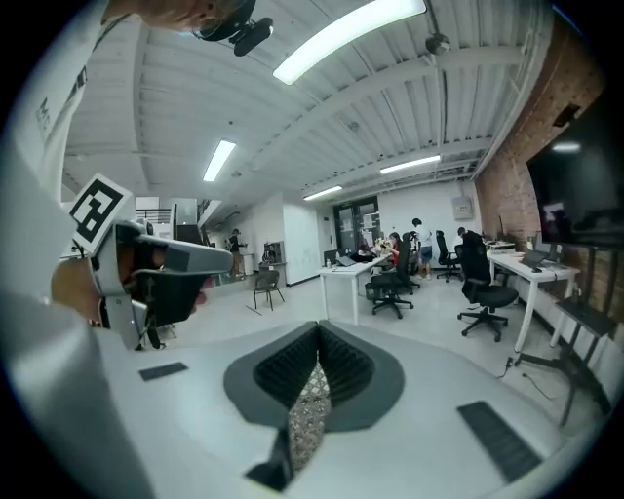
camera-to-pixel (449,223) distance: 3.34 metres.
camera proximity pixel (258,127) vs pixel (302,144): Pixel (258,127).
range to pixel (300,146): 2.33 metres.
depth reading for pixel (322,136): 2.13 metres.
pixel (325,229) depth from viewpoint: 5.56 metres.
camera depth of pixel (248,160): 2.46 metres.
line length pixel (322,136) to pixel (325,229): 3.63 metres.
